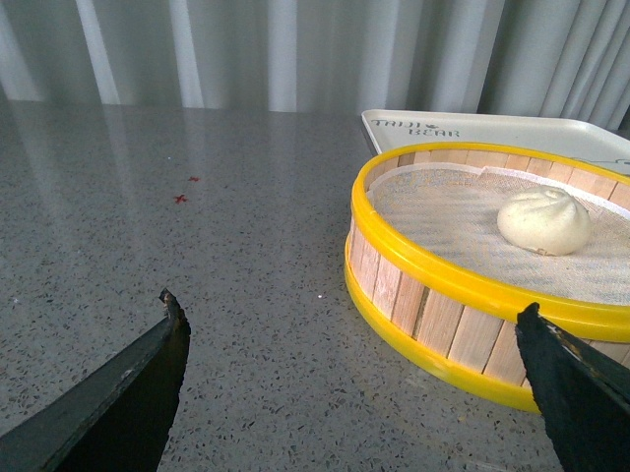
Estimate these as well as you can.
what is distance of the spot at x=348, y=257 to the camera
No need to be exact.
268 mm
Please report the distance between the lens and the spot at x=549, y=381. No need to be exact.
87 mm
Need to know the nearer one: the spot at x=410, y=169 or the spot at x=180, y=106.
The spot at x=410, y=169
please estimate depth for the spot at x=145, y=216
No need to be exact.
343 mm
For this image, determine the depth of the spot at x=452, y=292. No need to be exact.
182 mm
